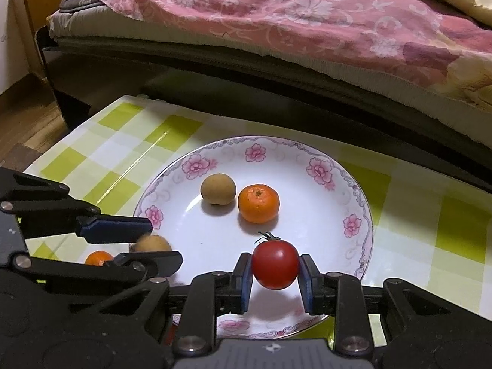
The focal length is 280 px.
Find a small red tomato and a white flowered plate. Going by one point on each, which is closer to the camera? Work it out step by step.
Small red tomato: at (275, 259), depth: about 13.5 cm
White flowered plate: at (323, 217), depth: about 22.7 cm
Depths: 13.5 < 22.7
Closer: small red tomato
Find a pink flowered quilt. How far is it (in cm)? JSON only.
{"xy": [410, 36], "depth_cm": 17.3}
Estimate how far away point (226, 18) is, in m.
0.22
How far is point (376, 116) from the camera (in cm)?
24.4
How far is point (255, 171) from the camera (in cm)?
26.0
